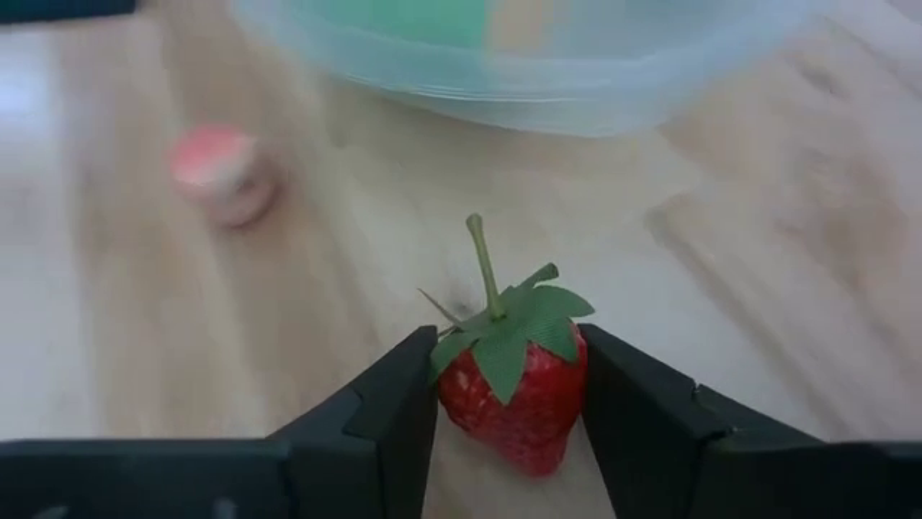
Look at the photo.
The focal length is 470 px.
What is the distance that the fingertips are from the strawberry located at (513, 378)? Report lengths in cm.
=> 2.1 centimetres.
